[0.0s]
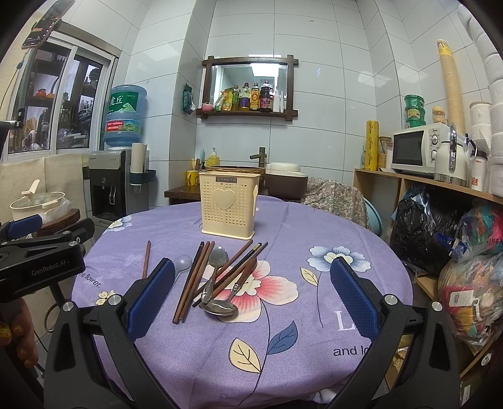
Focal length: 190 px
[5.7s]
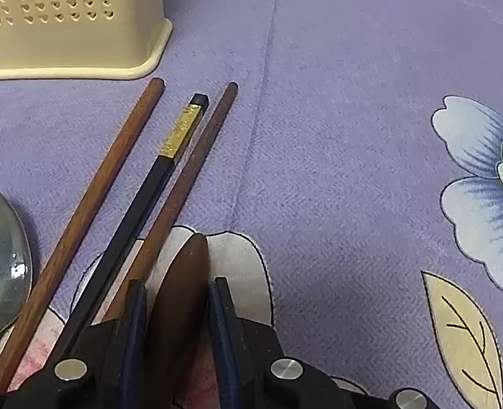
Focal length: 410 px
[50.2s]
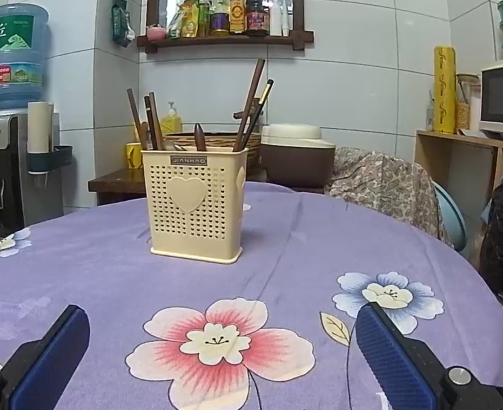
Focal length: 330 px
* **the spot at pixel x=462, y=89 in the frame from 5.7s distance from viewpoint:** 20.7 centimeters
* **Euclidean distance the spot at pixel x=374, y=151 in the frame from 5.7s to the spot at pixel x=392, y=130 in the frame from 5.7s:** 1.8 centimeters
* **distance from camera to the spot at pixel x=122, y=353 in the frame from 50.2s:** 26.0 centimeters
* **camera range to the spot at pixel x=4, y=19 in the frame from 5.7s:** 16.7 centimeters
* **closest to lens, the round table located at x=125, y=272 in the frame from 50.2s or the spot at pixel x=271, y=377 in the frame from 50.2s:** The spot at pixel x=271, y=377 in the frame from 50.2s
